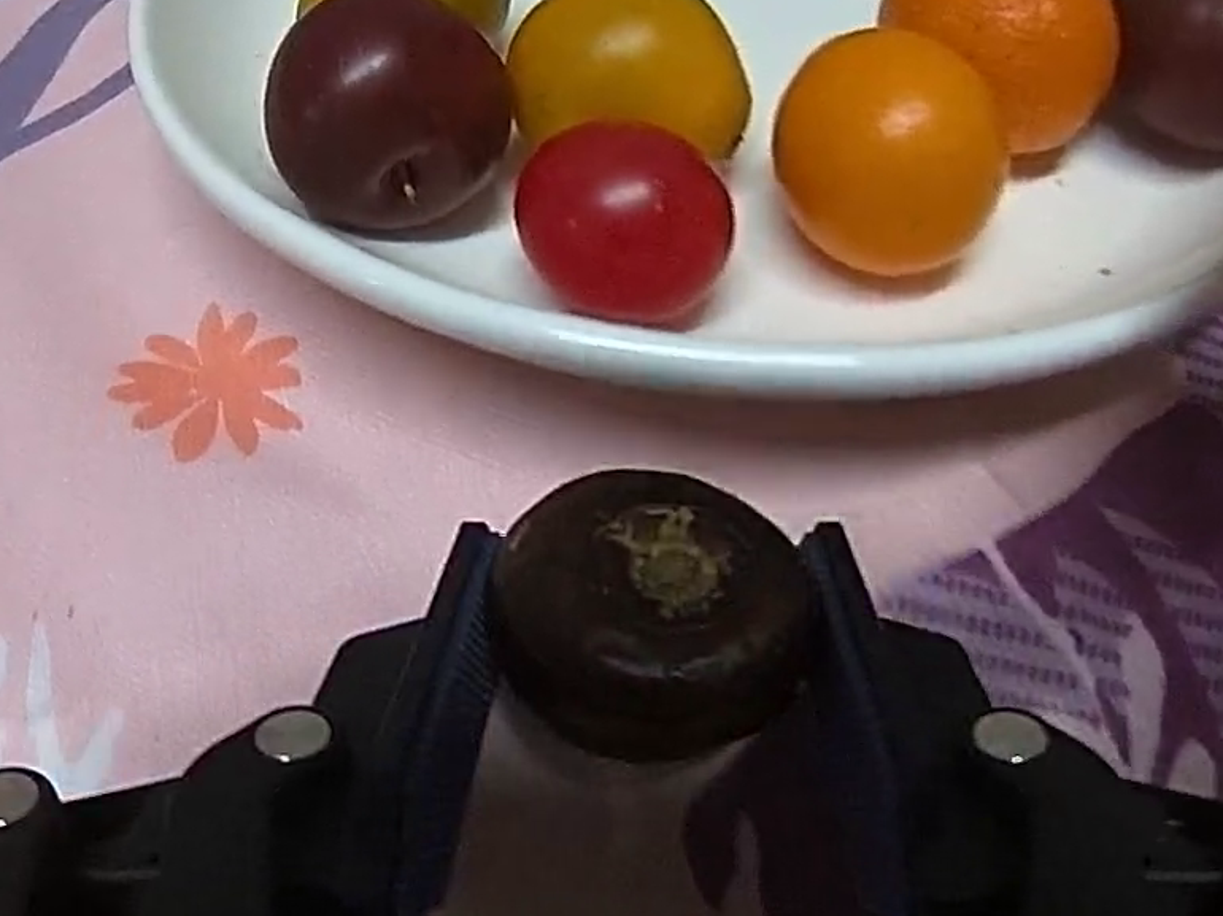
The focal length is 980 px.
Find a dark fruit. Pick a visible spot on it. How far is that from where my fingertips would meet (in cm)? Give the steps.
Where the fingertips would meet: at (645, 568), depth ≈ 13.1 cm
Dark fruit: at (383, 96), depth ≈ 13.6 cm
Ahead = object depth - fingertip depth = 13.6 - 13.1 = 0.5 cm
Right of the fingertips ≈ -3.8 cm
Down from the fingertips ≈ -6.6 cm
Total distance = sqrt(ahead^2 + right^2 + down^2) = sqrt(0.5^2 + (-3.8)^2 + (-6.6)^2) = 7.6 cm
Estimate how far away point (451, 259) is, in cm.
15.2
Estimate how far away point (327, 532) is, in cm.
13.3
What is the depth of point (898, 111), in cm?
13.6
